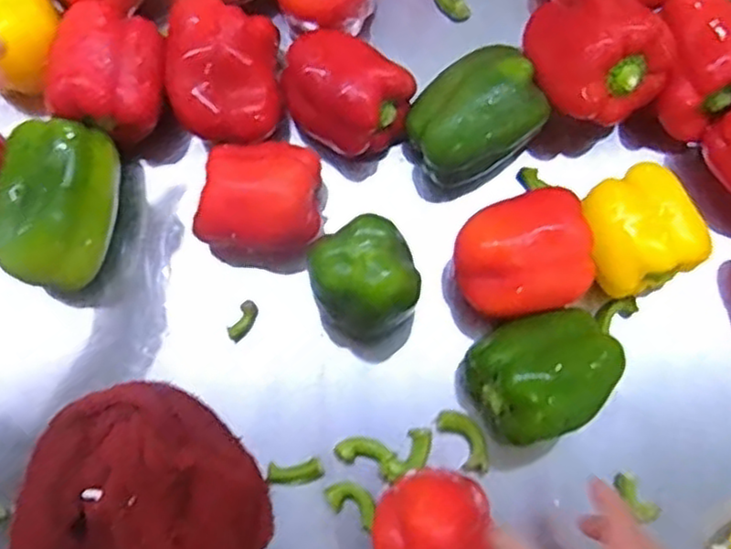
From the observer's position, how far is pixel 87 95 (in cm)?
47.7

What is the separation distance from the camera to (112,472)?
44.1 centimetres

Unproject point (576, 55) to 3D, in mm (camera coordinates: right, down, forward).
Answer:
(140, -146, 467)

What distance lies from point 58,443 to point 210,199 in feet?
0.61

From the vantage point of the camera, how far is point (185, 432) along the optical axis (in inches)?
18.50

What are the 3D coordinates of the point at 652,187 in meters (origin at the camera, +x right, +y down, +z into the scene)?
(0.193, -0.058, 0.470)

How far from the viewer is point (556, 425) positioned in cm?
44.1

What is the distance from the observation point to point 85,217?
1.558 feet

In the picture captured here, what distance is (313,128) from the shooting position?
1.649 ft

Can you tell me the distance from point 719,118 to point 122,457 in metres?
0.47

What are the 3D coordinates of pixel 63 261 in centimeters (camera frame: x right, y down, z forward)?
(-20.4, -0.9, 47.5)

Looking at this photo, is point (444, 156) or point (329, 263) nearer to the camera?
point (329, 263)

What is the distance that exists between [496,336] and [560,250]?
6.8 centimetres

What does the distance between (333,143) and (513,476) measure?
11.44 inches

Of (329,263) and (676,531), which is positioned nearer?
(329,263)

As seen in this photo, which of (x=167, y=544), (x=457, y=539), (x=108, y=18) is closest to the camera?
(x=457, y=539)

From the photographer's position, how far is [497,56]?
48.8cm

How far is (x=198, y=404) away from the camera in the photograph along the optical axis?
1.607ft

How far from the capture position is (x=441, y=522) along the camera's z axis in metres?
0.40

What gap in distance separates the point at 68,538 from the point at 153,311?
0.16 m

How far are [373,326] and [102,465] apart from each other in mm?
192

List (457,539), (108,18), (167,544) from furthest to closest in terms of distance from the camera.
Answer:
(108,18) > (167,544) > (457,539)
